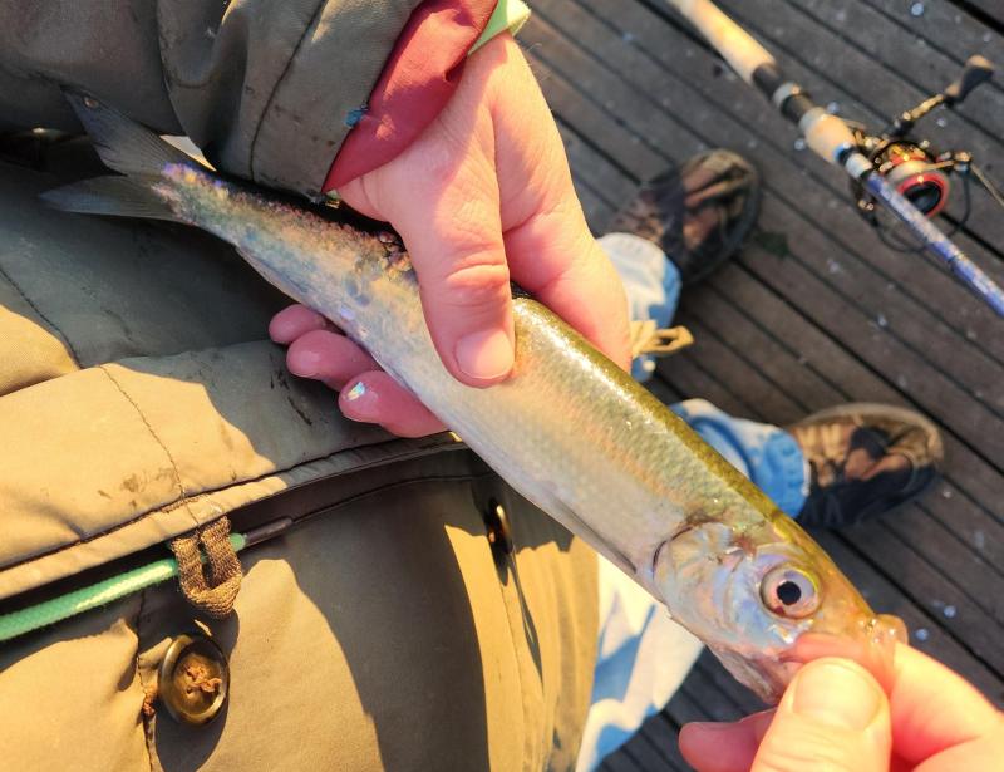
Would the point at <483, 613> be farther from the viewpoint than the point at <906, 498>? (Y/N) N
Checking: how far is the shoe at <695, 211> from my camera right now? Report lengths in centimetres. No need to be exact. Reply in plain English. In camera coordinates, the shoe at <695, 211> has a depth of 99 centimeters.
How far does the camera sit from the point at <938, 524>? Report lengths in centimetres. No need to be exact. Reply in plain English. Along the camera's viewing axis, the point at <938, 524> is 95 centimeters out.
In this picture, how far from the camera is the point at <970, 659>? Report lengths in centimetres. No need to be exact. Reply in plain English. The camera sees the point at <970, 659> at a depth of 94 centimeters.
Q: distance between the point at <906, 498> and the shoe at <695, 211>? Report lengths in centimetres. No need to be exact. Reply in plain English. The distance from the point at <906, 498> to the shoe at <695, 211> is 30 centimeters.
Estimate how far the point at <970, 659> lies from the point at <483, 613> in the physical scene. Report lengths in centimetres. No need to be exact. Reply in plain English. The real-world distance between the point at <483, 613> and the point at <970, 659> is approximately 54 centimeters.
